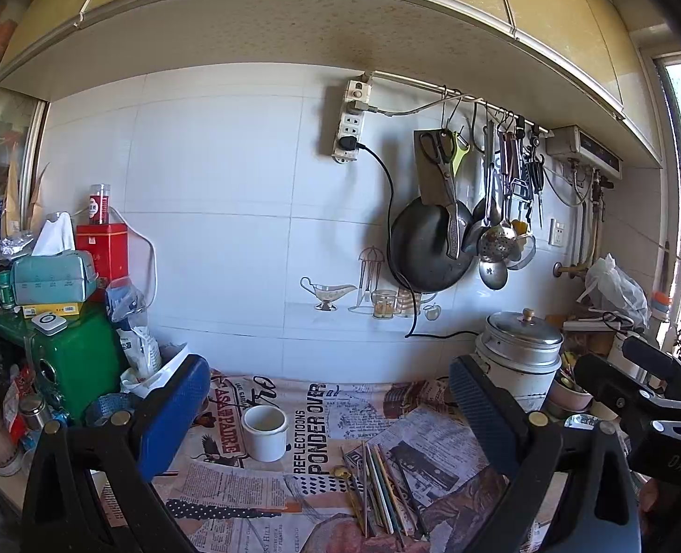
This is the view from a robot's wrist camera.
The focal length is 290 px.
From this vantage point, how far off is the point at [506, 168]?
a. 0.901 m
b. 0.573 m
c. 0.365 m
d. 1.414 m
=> b
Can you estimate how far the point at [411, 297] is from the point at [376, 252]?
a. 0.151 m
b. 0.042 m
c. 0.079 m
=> a
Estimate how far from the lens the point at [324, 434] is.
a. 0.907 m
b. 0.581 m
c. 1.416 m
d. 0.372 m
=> b
